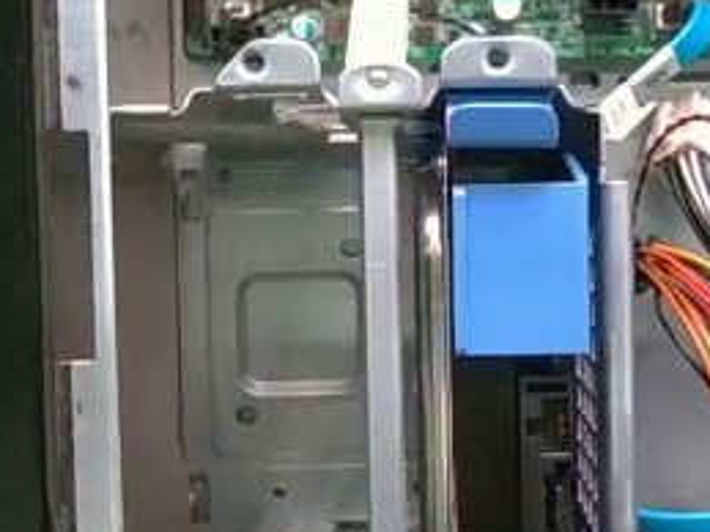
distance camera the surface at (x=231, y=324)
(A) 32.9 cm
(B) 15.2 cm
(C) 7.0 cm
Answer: A
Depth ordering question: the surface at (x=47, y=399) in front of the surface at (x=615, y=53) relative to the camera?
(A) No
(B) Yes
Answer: B
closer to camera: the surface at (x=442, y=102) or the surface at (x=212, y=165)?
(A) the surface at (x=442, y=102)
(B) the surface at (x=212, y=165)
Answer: A
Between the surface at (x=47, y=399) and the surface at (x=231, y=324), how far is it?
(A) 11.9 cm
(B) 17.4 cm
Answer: B
